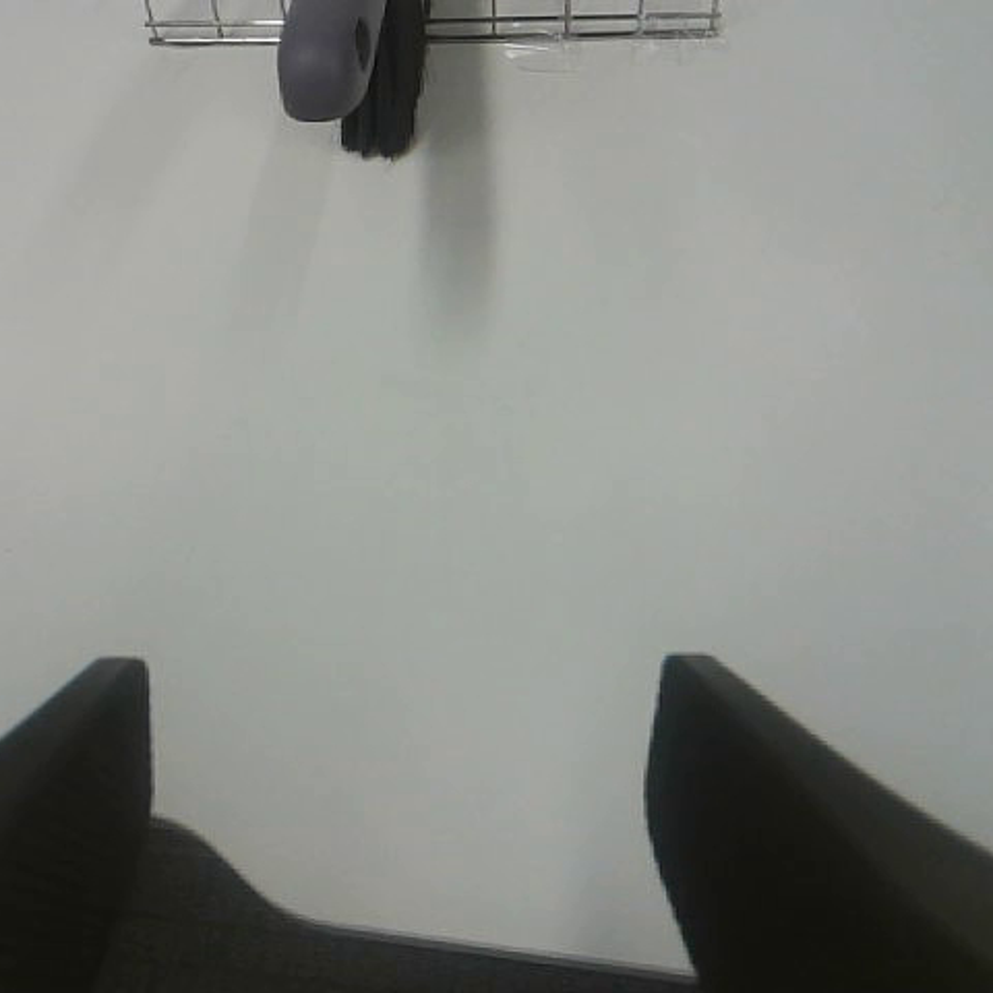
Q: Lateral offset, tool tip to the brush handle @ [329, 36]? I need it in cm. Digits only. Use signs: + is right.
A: -1.7
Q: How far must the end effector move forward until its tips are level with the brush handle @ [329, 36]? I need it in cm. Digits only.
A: 26.2
